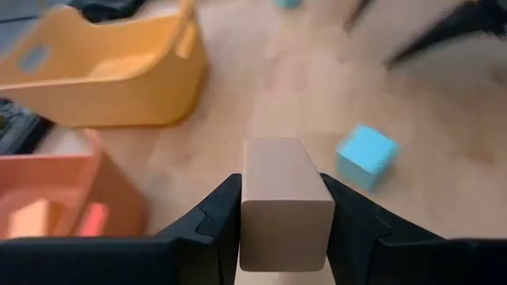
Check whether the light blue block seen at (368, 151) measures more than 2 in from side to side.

No.

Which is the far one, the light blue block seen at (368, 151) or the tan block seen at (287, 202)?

The light blue block.

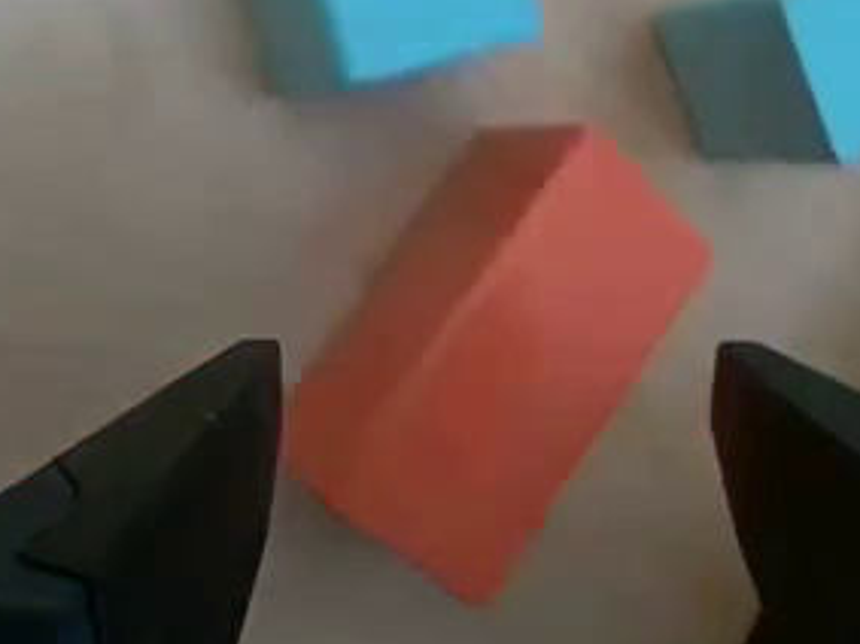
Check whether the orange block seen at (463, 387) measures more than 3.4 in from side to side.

No.

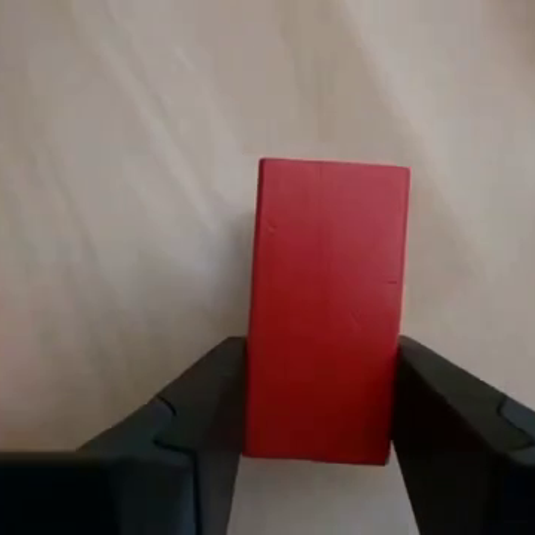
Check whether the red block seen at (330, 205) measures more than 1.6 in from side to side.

No.

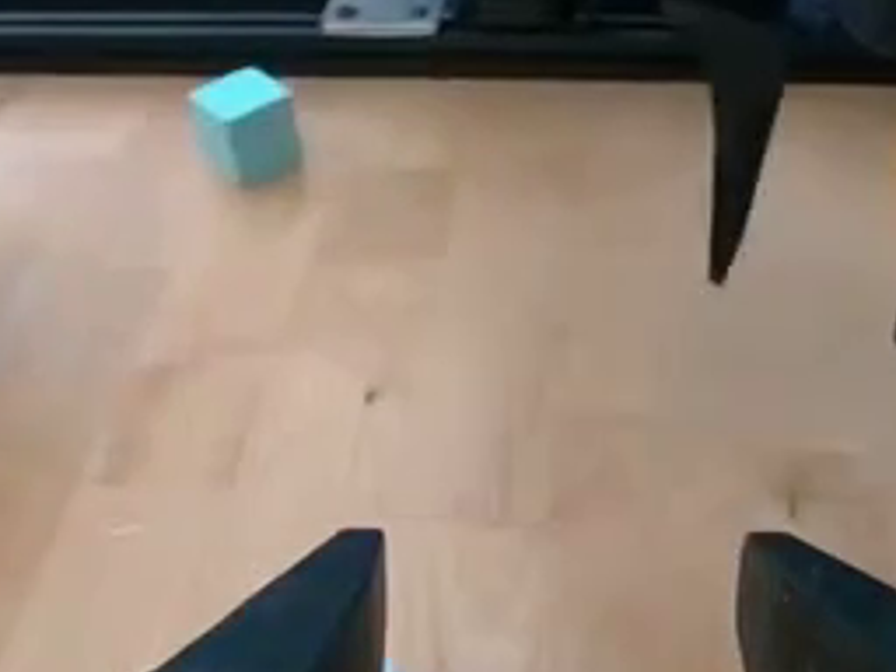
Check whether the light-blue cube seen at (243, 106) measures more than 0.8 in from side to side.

Yes.

